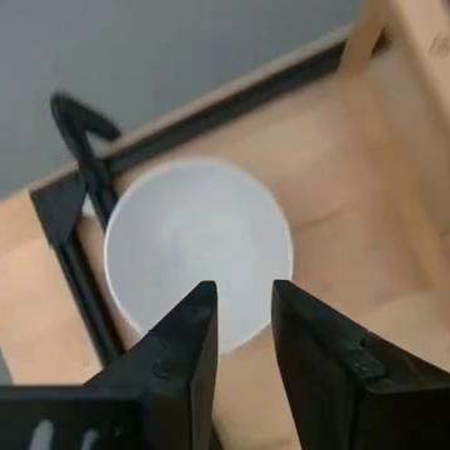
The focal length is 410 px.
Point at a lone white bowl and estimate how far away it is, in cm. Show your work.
Pixel: (199, 250)
Endpoints: (106, 230), (292, 273)
Size in pixels = sqrt((292 - 106)^2 + (273 - 230)^2) = 191 px
Real size: about 15.4 cm
Depth = focal length * real size / size in pixels = 410 * 15.4 / 191 = 33.1 cm
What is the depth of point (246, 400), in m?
0.382
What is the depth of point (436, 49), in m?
0.191
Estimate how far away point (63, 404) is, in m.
0.034
